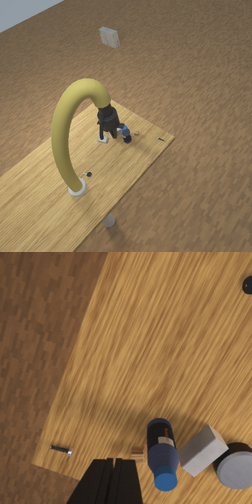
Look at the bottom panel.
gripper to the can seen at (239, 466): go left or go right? Right, I think.
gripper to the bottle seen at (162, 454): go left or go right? Right, I think.
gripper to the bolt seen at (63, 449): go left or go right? Left, I think.
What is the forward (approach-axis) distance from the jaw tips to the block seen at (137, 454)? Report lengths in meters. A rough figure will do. Roughly 0.24 meters ahead of the tips.
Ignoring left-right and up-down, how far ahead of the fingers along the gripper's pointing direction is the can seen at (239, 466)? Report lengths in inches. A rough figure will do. Around 9 inches forward.
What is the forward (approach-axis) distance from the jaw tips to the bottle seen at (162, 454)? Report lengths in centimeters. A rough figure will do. Around 17 centimeters forward.
